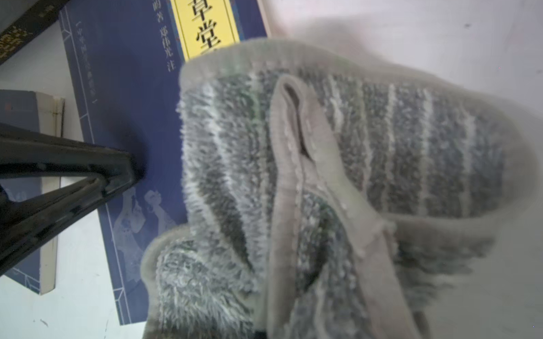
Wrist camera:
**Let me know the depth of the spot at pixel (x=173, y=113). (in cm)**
12.7 centimeters from the camera.

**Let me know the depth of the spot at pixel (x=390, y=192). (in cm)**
7.2 centimeters from the camera.

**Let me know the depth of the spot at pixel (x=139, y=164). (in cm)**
13.8 centimeters from the camera.

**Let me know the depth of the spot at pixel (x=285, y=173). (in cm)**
6.7 centimeters from the camera.

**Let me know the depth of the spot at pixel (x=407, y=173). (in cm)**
7.2 centimeters from the camera.

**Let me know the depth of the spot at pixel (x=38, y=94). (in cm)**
15.5 centimeters from the camera.

